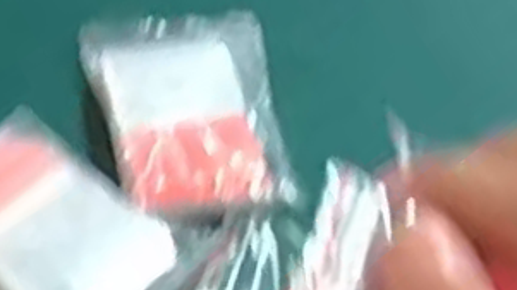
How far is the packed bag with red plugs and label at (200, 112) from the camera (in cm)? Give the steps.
Opposite edges: (81, 28), (295, 200)
Real span ≈ 11.2 cm
Apparent span = √((295 - 81)² + (200 - 28)²) = 275 px
Focal length ≈ 1080 px
Distance from the camera = focal length × real span / apparent span = 1080 × 11.2 / 275 = 44.0 cm
